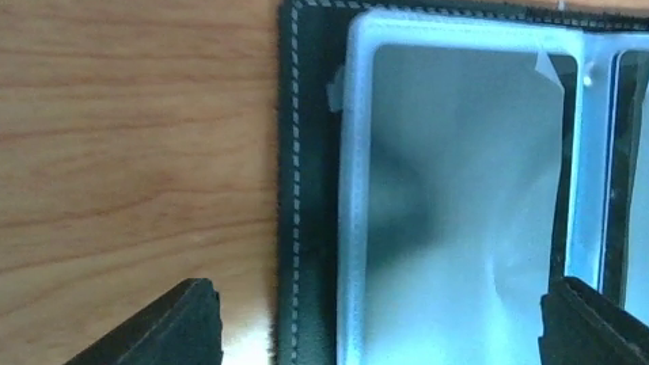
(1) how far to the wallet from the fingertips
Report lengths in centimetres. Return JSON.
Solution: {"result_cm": 4.1}
